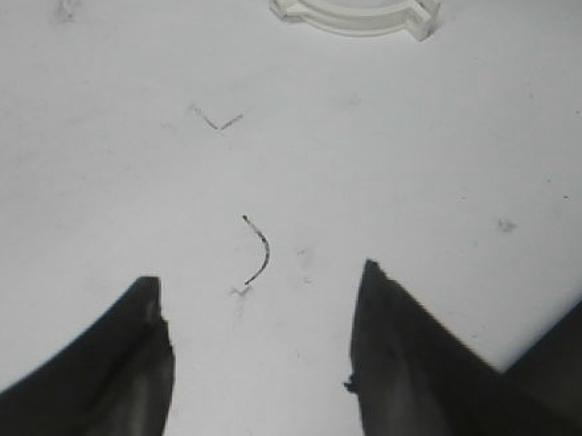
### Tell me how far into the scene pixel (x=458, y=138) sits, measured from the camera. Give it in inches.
15.7 inches

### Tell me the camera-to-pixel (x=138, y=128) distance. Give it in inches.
15.7 inches

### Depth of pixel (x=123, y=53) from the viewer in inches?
16.7 inches

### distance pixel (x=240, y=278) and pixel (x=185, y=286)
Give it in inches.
1.2 inches

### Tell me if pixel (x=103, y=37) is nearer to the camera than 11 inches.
no

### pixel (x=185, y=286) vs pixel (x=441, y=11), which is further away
pixel (x=441, y=11)

